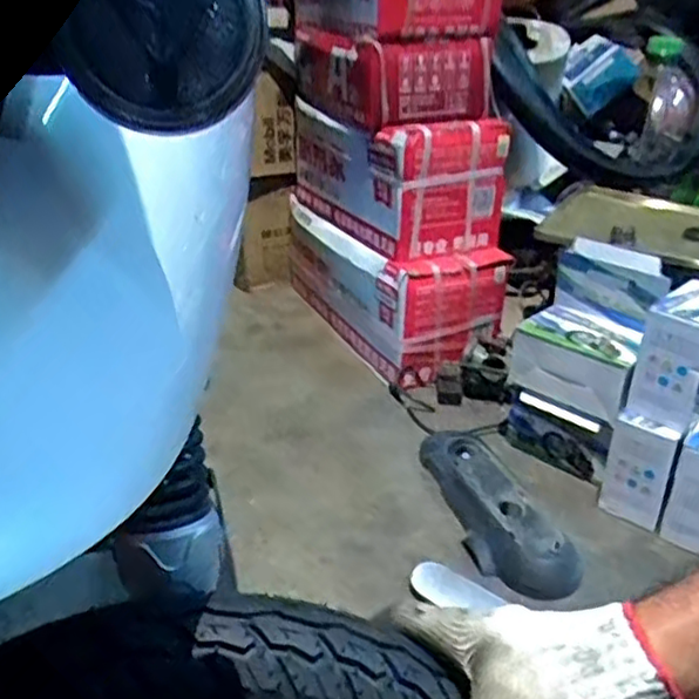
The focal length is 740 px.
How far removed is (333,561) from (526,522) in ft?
0.789

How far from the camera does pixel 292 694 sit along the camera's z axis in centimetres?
31.0

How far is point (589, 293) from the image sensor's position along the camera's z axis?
3.480 ft

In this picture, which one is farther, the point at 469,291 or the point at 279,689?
the point at 469,291

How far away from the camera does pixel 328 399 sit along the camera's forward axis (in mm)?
1244

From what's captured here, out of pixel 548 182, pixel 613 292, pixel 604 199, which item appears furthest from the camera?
pixel 548 182

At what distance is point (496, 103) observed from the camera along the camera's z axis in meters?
1.231

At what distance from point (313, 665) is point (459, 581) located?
571mm

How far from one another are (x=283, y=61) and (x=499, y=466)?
2.932ft

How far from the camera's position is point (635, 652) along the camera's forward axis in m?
0.310

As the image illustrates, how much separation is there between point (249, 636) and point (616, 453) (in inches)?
28.71

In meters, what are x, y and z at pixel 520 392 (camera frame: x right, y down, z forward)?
(0.243, 0.061, 1.055)

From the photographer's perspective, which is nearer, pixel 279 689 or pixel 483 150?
pixel 279 689

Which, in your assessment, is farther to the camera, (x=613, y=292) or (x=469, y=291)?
(x=469, y=291)

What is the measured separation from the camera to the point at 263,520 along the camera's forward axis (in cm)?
95.9

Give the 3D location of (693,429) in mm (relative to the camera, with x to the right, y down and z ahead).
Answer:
(417, 97, 899)

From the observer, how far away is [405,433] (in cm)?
115.2

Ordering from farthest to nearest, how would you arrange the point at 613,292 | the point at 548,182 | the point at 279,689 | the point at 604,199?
the point at 548,182 → the point at 604,199 → the point at 613,292 → the point at 279,689

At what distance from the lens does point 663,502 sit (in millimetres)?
927

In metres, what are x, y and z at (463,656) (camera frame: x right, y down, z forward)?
(0.052, 0.141, 0.340)

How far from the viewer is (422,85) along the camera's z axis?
1.162 m

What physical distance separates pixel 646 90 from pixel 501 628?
4.809ft

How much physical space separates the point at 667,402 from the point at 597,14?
48.24 inches
